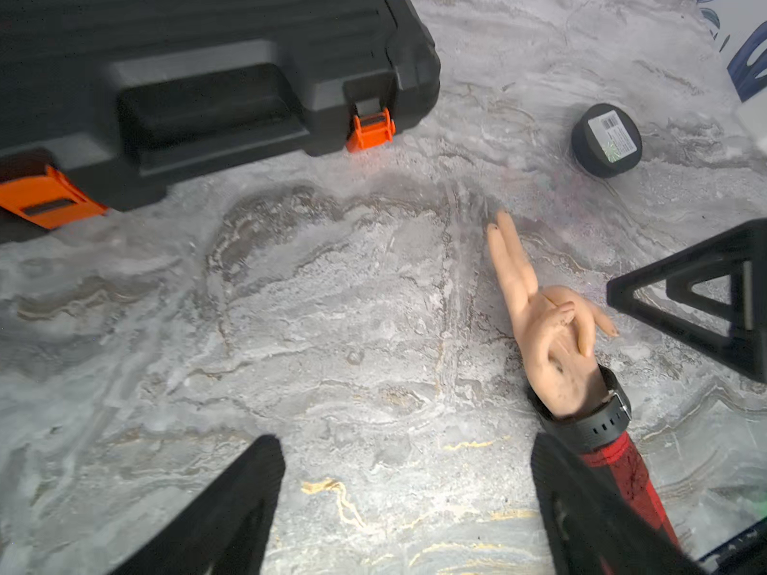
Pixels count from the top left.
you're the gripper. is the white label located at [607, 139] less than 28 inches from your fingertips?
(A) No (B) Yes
B
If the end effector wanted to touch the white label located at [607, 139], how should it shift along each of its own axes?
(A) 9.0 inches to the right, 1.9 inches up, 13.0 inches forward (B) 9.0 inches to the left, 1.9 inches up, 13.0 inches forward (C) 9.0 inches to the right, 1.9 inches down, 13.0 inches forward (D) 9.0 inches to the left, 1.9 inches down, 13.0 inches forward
A
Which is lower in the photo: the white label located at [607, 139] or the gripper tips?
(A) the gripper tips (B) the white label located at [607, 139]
A
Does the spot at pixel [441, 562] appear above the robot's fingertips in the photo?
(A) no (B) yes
A
